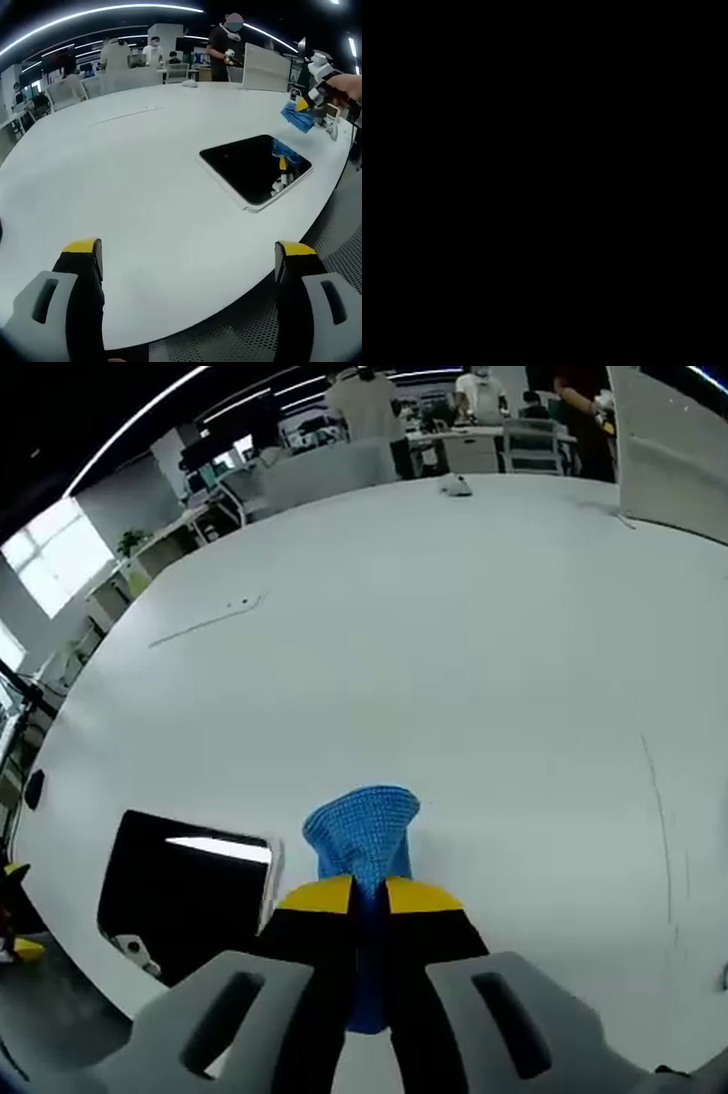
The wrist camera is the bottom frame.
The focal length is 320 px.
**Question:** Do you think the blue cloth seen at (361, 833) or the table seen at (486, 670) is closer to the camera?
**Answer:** blue cloth

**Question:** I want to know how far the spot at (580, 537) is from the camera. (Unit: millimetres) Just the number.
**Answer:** 349

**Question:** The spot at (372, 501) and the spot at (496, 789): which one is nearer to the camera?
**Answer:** spot at (496, 789)

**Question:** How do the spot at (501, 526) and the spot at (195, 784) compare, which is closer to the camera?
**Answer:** spot at (195, 784)

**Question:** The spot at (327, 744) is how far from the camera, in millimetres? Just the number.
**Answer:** 266

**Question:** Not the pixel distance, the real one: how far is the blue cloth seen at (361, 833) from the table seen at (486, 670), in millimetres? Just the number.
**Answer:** 210

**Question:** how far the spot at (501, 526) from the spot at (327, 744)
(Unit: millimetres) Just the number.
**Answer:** 458

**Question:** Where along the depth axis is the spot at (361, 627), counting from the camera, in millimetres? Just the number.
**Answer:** 340

